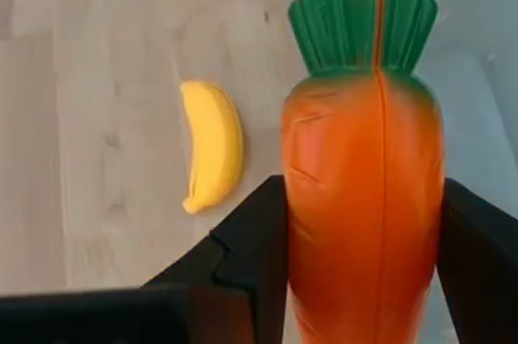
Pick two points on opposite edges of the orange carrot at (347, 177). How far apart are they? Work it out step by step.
True span ≈ 3.1 cm
Edge pixels: (284, 177), (443, 177)
Span in pixels = 443 - 284 = 159 px
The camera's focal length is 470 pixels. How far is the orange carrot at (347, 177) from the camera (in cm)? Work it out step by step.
Distance = focal length * true span / span in pixels = 470 * 3.1 / 159 = 9.2 cm
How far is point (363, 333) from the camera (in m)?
0.088
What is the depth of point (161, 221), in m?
0.331
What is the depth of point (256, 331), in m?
0.060
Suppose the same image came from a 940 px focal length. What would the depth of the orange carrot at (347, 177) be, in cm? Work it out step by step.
Distance = focal length * true span / span in pixels = 940 * 3.1 / 159 = 18.3 cm
